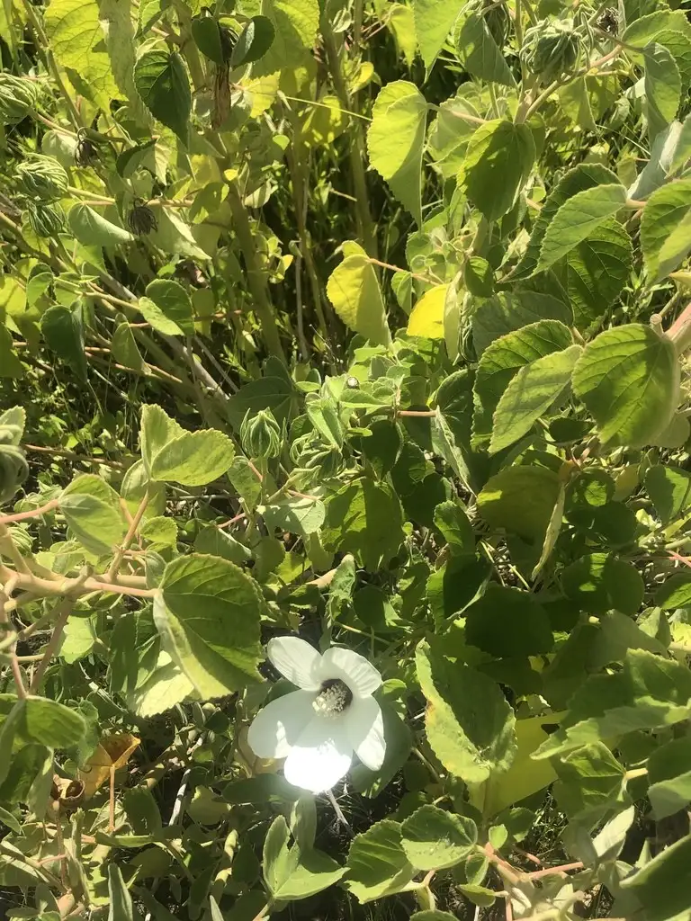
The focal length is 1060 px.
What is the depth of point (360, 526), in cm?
56.0
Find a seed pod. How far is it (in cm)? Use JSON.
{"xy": [551, 49], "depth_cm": 46.5}
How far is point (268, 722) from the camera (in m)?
0.535
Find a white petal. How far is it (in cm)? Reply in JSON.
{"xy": [367, 731], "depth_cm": 50.8}
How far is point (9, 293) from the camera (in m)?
0.785
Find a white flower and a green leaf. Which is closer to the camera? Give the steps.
White flower: at (319, 716), depth: about 54.0 cm
Green leaf: at (211, 621), depth: about 44.9 cm
Compare the depths: 44.9 < 54.0
Closer to the camera: green leaf
